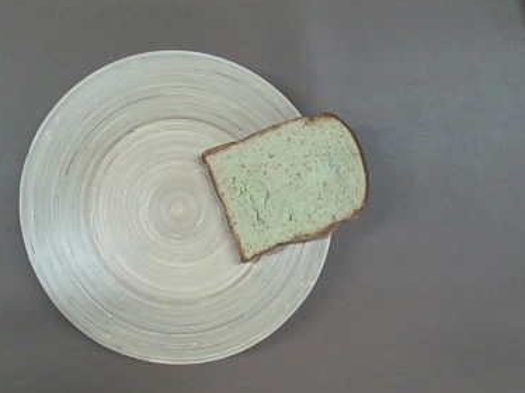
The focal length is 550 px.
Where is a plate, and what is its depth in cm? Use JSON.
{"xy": [134, 257], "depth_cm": 55.7}
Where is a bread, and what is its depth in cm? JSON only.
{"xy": [292, 180], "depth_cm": 51.1}
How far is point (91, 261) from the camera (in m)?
0.549
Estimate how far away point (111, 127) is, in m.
0.534
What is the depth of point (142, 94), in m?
0.531
